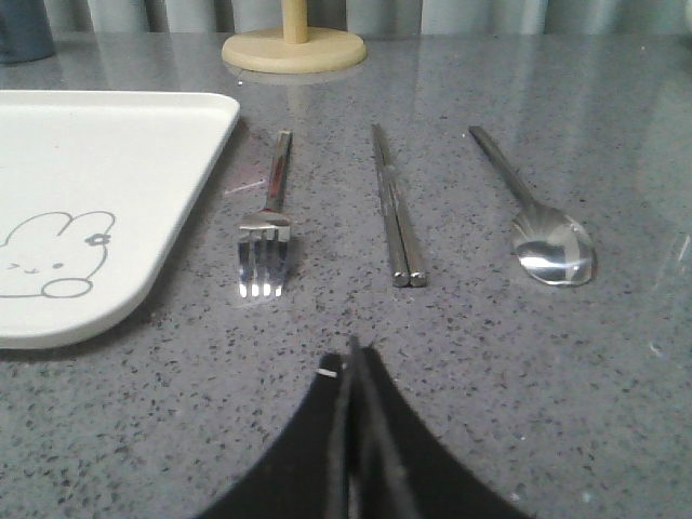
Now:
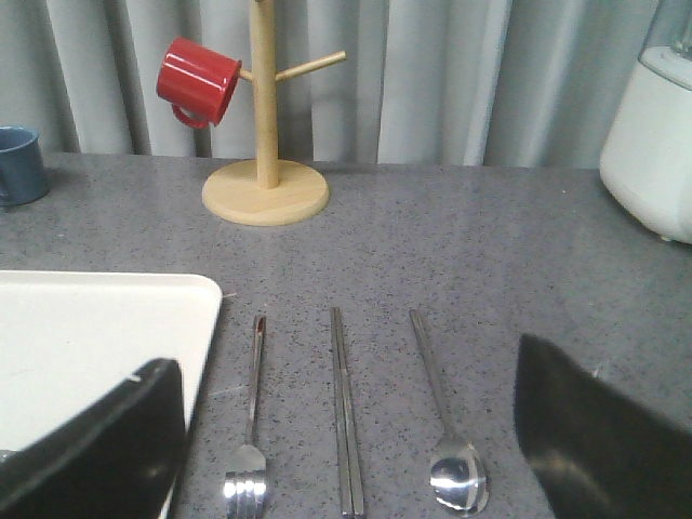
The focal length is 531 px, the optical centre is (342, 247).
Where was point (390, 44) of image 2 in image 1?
out of view
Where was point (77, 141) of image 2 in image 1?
[91, 25]
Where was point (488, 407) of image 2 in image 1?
[581, 197]
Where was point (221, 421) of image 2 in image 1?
[236, 207]
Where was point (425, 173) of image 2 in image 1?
[476, 39]
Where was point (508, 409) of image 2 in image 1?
[609, 199]
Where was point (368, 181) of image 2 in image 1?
[410, 44]
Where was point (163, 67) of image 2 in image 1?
out of view
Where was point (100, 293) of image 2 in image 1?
[99, 114]
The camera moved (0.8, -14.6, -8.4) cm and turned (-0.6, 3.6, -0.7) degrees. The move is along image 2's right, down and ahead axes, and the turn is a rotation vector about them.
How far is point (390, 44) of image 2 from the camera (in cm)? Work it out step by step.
Match in image 1: out of view, so can't triangulate
Depth ≈ 64.7 cm
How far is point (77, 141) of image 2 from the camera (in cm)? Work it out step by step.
Match in image 1: (91, 25)
Lens distortion: small
Corrected for the turn = (91, 25) rotated by (0.6, -3.6, 0.7) degrees = (51, 8)
Disparity in y = 8 - 141 = -133 px
Pixels from centre = 8 - 247 = -239 px
Depth = (focal length · move down - pixels from centre · move ahead) / disparity = (531 · (-14.6) - (-239) · (-8.4)) / (-133) = (-7752.6 - 2007.6) / (-133) = -9760.2 / (-133) = 73.4 cm
